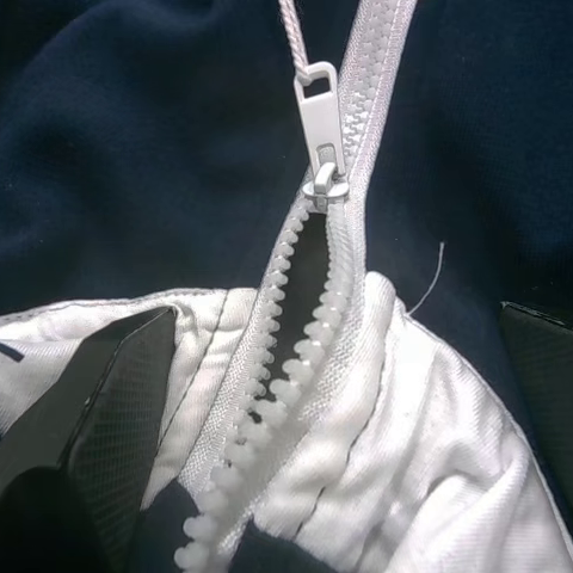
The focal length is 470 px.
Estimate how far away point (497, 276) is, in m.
0.102
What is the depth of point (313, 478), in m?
0.079
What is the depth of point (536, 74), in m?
0.093
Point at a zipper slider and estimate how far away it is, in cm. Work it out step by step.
Position in the image: (321, 116)
Opposite edges: (315, 64), (327, 209)
Apparent size = √((327 − 315)² + (209 − 64)²) = 145 px
Actual size ≈ 3.1 cm
Distance from the camera = focal length × actual size / apparent size = 470 × 3.1 / 145 = 10.0 cm
